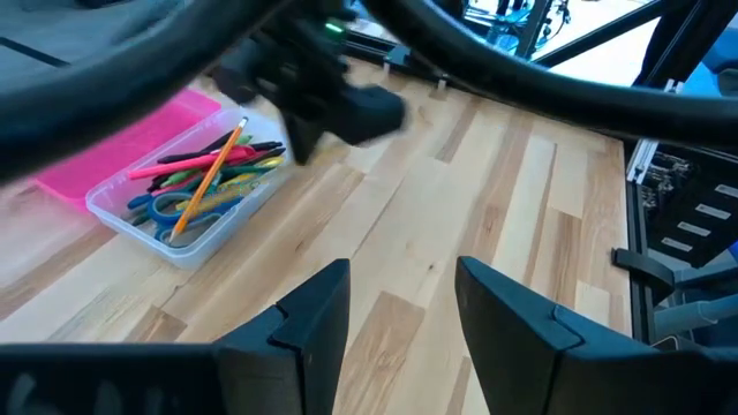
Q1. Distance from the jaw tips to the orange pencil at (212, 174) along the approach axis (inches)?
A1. 11.4 inches

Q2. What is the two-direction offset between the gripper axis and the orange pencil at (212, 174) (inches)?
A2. left by 7.1 inches, down by 1.7 inches

